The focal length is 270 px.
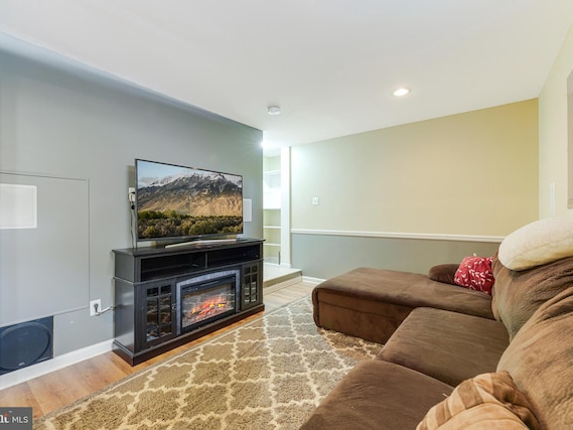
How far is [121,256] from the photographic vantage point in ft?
7.08

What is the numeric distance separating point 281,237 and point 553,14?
3.89 meters

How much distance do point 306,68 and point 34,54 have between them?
6.40ft

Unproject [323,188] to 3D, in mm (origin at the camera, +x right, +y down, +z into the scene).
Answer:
(588, -415, 4211)

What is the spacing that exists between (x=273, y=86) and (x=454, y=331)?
230 cm

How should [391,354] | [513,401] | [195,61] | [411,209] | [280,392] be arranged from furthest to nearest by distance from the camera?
[411,209]
[195,61]
[280,392]
[391,354]
[513,401]

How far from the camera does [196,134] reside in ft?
9.48

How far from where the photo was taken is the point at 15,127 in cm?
180

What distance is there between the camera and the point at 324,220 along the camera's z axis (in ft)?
13.8

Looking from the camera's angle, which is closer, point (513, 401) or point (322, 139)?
point (513, 401)

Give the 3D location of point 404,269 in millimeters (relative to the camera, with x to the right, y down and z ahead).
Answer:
(1534, 708, 3471)

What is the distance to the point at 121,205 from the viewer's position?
2300 millimetres

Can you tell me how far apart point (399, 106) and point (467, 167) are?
3.58 ft

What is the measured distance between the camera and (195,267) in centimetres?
248

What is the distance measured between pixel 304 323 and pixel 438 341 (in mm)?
1469

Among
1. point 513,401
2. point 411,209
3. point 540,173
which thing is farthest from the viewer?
point 411,209

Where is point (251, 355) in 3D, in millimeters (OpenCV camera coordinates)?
(-275, 1095, 2061)

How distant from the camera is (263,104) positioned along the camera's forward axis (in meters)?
2.79

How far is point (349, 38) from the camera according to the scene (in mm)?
1777

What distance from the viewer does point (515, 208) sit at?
2831 millimetres

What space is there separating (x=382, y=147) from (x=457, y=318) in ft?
8.33

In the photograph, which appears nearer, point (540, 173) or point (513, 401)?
point (513, 401)
